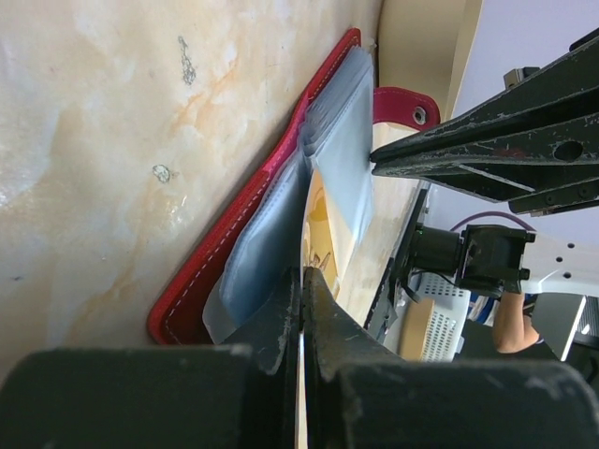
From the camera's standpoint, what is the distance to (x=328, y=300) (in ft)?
0.35

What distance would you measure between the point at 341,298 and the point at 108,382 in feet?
0.85

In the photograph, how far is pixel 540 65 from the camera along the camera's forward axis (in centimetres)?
64.0

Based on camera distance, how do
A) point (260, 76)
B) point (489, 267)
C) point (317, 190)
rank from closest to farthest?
point (260, 76)
point (317, 190)
point (489, 267)

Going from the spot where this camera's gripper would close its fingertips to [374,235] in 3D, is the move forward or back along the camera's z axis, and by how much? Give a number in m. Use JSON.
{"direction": "forward", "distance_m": 0.202}

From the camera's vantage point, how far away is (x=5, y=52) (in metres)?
0.06

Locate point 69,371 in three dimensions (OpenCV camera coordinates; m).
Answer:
(-0.018, 0.012, 0.032)

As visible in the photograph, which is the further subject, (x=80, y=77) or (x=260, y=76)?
(x=260, y=76)

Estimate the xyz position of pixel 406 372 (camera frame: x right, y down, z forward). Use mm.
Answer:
(9, 12, 32)

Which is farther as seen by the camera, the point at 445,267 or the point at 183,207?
the point at 445,267

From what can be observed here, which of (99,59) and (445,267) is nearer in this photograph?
(99,59)

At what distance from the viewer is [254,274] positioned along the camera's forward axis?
11.9 cm

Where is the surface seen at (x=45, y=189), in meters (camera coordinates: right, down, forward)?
(-0.042, -0.006, 0.067)

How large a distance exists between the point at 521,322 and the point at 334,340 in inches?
67.36

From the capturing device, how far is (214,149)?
0.357 feet

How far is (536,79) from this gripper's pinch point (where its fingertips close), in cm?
12.1

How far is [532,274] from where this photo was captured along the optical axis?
1.525ft

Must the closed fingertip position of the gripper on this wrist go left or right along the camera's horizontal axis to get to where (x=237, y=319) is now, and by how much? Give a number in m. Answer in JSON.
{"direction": "left", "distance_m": 0.018}

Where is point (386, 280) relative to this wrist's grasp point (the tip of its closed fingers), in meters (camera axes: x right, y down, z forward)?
(0.099, 0.045, 0.320)

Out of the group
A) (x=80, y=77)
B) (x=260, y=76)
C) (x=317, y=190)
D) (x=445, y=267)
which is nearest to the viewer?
(x=80, y=77)

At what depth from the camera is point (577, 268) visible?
44.5cm

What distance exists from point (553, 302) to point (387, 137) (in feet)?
3.80

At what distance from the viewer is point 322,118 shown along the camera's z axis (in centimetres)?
14.8

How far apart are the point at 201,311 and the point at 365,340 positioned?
0.160 ft

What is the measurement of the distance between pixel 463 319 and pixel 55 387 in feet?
2.97

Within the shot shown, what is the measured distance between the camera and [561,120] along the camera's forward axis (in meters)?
0.16

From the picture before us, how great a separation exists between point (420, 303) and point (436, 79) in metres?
0.63
